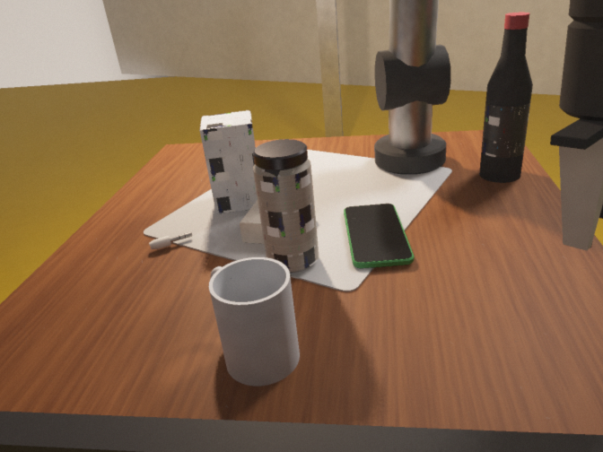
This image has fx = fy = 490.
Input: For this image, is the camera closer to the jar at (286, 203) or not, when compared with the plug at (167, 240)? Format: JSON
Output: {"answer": true}
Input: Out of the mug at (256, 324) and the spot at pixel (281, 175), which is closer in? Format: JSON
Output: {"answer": "mug at (256, 324)"}
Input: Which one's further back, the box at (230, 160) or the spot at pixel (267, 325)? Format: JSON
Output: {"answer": "box at (230, 160)"}
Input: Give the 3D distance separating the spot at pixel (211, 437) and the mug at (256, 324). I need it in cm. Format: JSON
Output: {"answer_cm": 16.0}
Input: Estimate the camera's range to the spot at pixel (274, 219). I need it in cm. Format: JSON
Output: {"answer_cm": 53.8}
